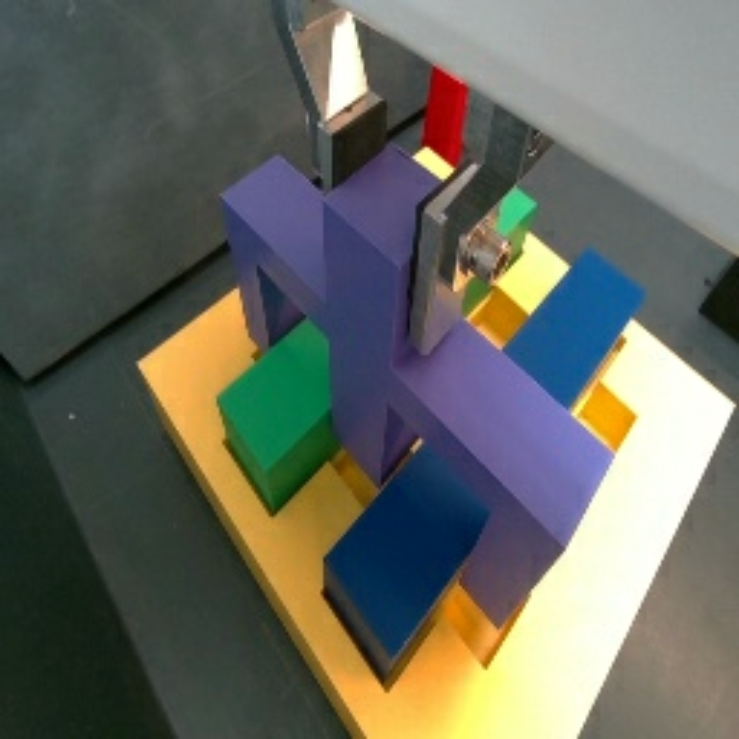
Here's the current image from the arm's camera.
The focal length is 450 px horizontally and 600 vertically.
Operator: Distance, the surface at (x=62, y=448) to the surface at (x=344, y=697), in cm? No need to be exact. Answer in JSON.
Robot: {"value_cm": 21}
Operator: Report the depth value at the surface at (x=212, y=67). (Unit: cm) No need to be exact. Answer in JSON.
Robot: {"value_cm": 33}
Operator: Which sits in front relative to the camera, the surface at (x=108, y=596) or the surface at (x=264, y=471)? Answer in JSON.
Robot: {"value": "surface at (x=264, y=471)"}
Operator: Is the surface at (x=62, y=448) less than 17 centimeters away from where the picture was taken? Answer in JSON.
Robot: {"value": false}
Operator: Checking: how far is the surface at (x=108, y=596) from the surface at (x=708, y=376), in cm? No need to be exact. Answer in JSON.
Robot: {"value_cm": 40}
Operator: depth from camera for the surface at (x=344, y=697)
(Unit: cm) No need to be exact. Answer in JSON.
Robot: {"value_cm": 17}
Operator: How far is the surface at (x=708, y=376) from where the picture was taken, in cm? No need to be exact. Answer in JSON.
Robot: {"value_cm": 32}
